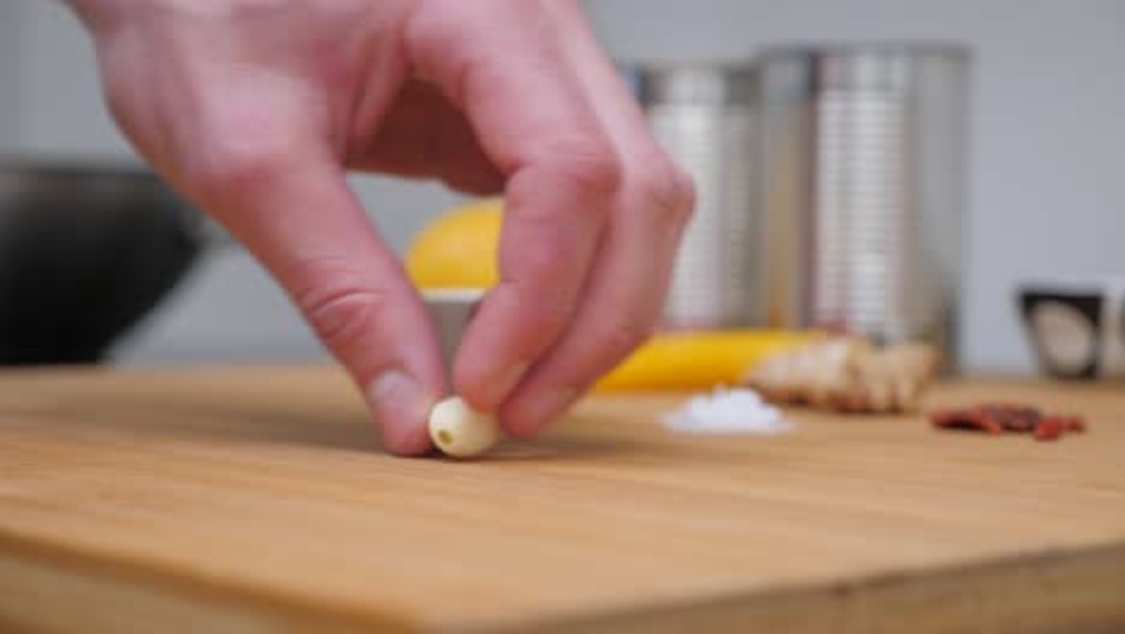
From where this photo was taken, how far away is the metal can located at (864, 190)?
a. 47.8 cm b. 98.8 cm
b. 98.8 cm
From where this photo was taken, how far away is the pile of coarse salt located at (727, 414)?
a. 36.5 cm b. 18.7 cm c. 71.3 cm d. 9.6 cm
c. 71.3 cm
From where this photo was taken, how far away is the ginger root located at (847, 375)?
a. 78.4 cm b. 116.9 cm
a. 78.4 cm
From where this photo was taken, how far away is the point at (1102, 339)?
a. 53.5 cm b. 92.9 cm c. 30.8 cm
b. 92.9 cm
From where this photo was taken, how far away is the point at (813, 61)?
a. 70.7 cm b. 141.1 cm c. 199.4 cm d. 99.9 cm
d. 99.9 cm
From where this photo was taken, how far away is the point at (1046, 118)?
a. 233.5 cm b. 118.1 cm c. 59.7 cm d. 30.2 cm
b. 118.1 cm
